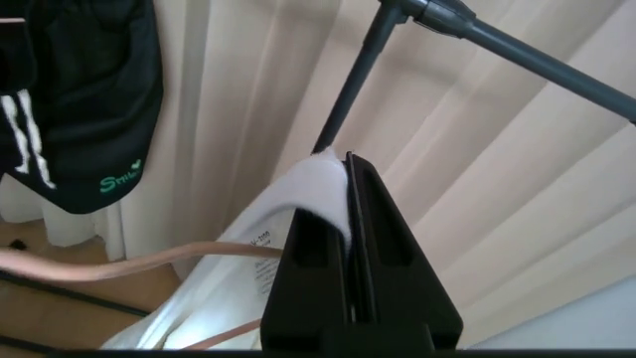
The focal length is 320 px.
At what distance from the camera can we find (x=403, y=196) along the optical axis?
818 millimetres

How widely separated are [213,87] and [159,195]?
1.375ft

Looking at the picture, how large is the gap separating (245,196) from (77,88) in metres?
0.48

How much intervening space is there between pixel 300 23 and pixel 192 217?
2.235 ft

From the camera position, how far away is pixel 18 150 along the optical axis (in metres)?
0.49

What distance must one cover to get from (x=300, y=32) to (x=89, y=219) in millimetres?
918

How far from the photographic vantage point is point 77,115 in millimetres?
517

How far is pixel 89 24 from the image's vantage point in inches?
17.07

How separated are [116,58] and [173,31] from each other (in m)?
0.13

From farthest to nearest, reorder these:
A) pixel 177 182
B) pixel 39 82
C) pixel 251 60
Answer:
1. pixel 177 182
2. pixel 251 60
3. pixel 39 82

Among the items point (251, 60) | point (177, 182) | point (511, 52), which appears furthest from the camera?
point (177, 182)

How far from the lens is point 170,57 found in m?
0.61

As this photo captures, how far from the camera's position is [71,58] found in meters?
0.45

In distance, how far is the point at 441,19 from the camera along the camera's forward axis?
0.29m

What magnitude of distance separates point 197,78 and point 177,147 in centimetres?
21.2

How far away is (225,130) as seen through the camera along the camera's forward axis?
2.410ft

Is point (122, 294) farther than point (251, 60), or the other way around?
point (122, 294)

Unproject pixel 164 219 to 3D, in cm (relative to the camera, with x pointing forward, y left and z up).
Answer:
(99.3, 46.8, -12.9)

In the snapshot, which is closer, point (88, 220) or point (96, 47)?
point (96, 47)

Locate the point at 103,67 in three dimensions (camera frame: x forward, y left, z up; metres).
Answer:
(0.486, 0.323, 0.170)

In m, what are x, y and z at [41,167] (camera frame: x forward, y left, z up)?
(0.540, 0.468, 0.017)

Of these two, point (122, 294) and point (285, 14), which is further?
point (122, 294)

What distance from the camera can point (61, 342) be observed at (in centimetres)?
91.2
